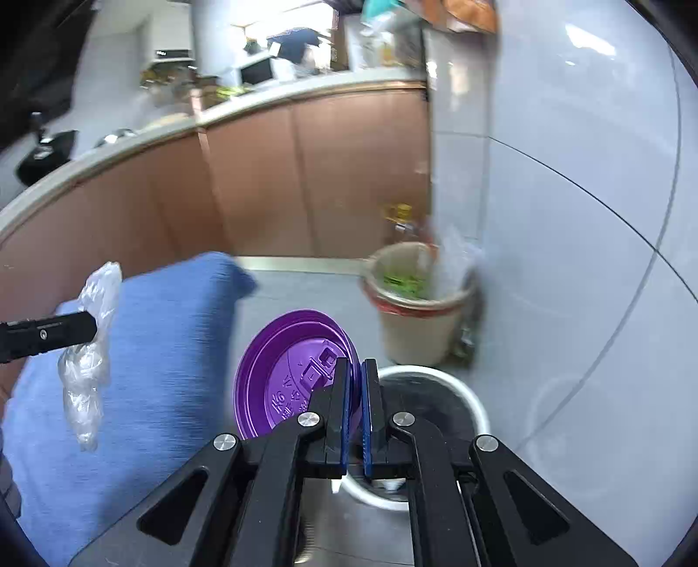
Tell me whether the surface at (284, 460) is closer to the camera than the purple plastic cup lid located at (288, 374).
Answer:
Yes
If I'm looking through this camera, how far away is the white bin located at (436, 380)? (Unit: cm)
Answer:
43.1 cm
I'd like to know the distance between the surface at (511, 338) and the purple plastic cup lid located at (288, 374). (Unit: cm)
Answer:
38.9 cm
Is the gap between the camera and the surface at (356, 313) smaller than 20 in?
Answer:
No
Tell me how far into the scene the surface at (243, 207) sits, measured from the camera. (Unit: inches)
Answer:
41.2 in
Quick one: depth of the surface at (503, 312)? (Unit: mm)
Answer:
457 mm
